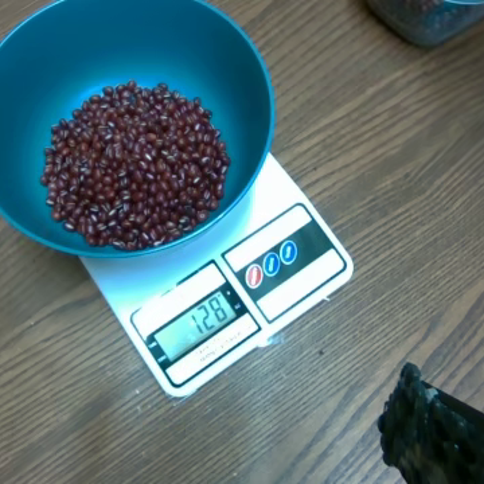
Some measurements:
For alignment with the bowl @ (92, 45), how should the TCP move across and up or down in its own frame (m)? No need to be exact.
left: 0.06, up: 0.06
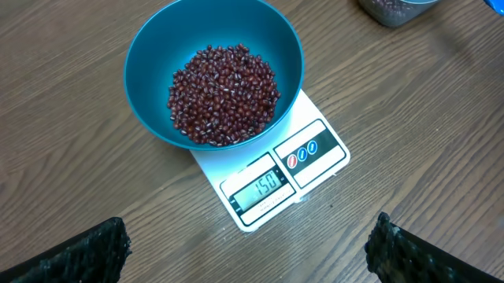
For alignment with the blue bowl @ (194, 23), how should the TCP move across and up or down in its own frame (m)? No need to be exact.
left: 0.07, up: 0.07
